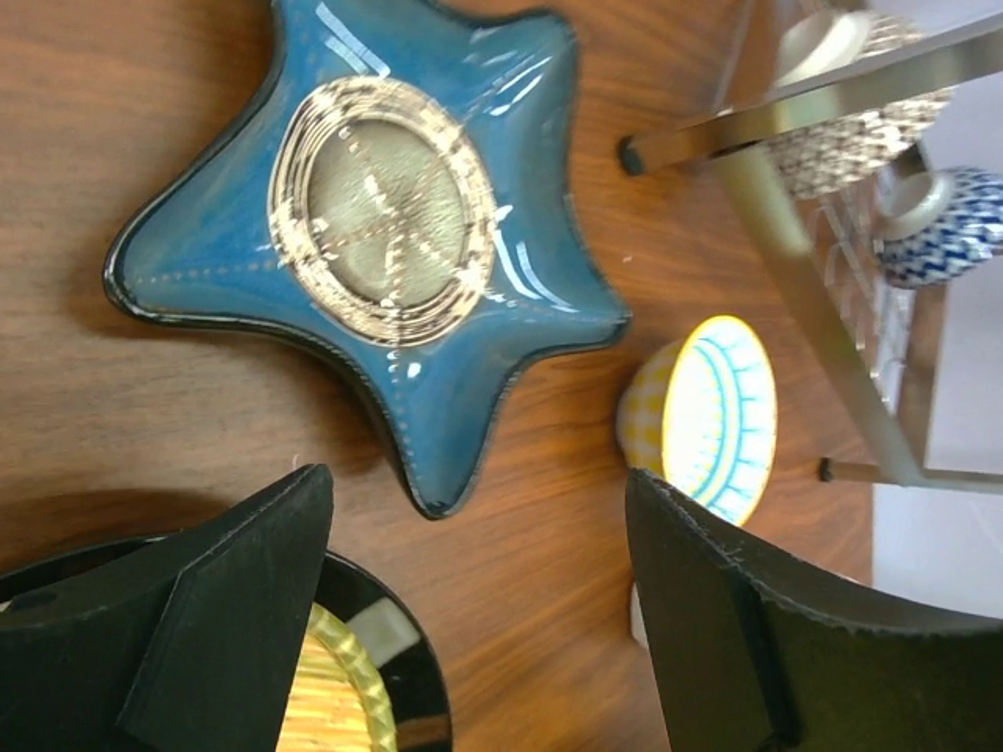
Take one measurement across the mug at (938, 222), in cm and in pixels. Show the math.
Real size ≈ 9.4 cm
Opposite edges: (938, 171), (938, 282)
Size in pixels = 282 - 171 = 111 px
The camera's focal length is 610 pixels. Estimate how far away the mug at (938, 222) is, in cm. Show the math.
Distance = focal length · real size / size in pixels = 610 · 9.4 / 111 = 51.7 cm
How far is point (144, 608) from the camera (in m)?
0.07
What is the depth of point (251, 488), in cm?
22.0
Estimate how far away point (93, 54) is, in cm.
18.5
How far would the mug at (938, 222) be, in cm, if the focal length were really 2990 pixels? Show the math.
Distance = focal length · real size / size in pixels = 2990 · 9.4 / 111 = 253.2 cm
